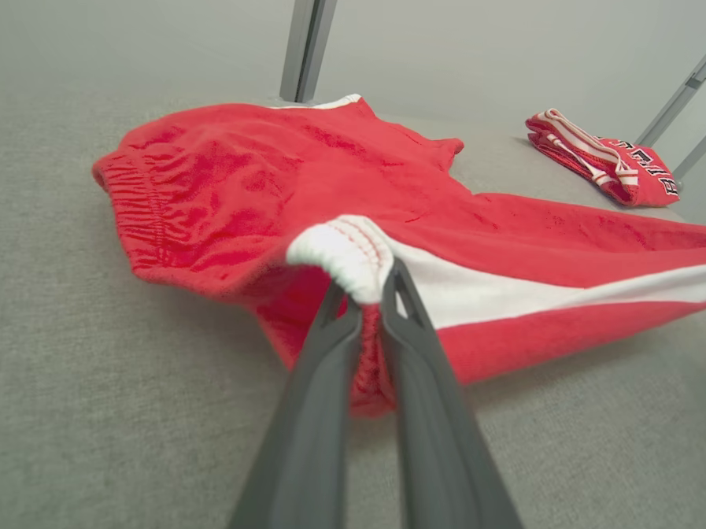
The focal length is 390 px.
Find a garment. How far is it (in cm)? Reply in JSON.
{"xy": [622, 166], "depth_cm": 45.9}
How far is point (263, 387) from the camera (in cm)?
16.7
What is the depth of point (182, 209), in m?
0.180
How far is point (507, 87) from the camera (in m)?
0.861
